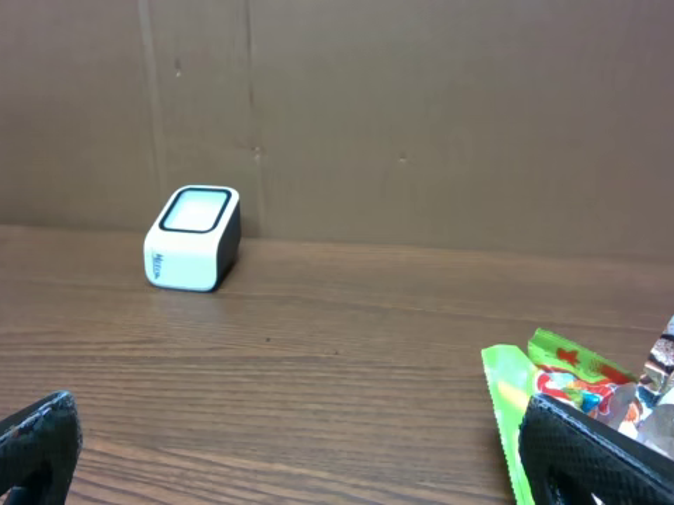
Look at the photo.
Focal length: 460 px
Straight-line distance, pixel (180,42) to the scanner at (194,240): 10.5 inches.
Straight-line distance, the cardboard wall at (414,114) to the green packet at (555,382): 14.2 inches.
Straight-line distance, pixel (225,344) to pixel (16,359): 7.6 inches.
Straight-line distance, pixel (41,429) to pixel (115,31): 24.7 inches.
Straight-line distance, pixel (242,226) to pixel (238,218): 3.8 inches.
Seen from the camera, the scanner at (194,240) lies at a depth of 19.5 inches.
